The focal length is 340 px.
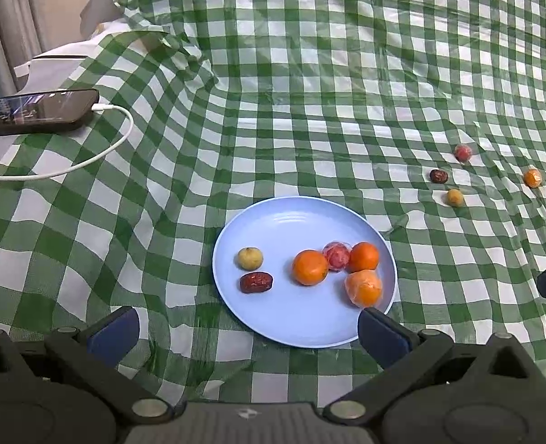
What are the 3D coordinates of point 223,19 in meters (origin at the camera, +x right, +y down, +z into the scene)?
(-0.088, -0.386, 0.555)

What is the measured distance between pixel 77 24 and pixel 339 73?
0.754 metres

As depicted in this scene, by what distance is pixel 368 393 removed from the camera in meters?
0.064

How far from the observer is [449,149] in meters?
0.567

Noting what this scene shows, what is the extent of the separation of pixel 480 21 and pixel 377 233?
60.9cm

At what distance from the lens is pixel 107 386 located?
0.200 feet

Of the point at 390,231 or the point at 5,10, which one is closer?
the point at 390,231

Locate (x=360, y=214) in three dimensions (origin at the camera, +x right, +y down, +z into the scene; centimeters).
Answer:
(11.8, -1.0, 44.5)

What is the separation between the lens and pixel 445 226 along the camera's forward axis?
43.3 centimetres

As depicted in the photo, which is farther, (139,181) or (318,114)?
(318,114)

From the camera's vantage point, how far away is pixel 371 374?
0.949 feet

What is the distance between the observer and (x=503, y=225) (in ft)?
1.445

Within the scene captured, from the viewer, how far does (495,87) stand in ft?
1.996

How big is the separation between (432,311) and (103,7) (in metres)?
0.811

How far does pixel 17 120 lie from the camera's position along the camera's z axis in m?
0.264

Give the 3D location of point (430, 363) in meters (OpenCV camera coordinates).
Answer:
(0.042, 0.036, 0.076)

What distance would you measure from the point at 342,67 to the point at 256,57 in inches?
6.72

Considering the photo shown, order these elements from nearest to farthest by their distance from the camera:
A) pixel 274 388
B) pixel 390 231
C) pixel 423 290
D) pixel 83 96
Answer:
pixel 274 388
pixel 83 96
pixel 423 290
pixel 390 231

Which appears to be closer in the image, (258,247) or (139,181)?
(139,181)

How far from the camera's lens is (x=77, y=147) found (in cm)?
28.8

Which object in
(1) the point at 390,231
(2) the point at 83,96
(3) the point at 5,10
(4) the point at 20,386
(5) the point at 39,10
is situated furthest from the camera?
(5) the point at 39,10

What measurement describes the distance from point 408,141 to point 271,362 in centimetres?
46.6

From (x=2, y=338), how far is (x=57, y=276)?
148mm
